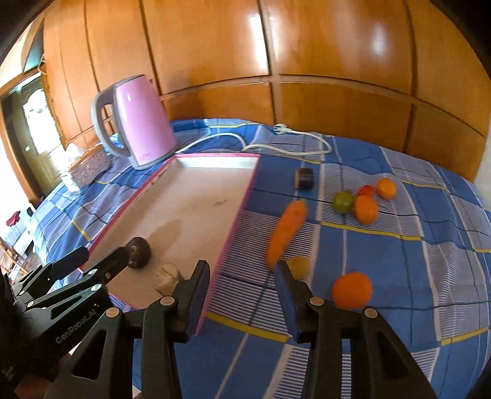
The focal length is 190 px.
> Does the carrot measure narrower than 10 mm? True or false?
False.
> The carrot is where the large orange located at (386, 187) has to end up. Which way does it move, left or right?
Left.
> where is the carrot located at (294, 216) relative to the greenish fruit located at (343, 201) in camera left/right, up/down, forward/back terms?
76 mm left, 20 mm down, 12 mm back.
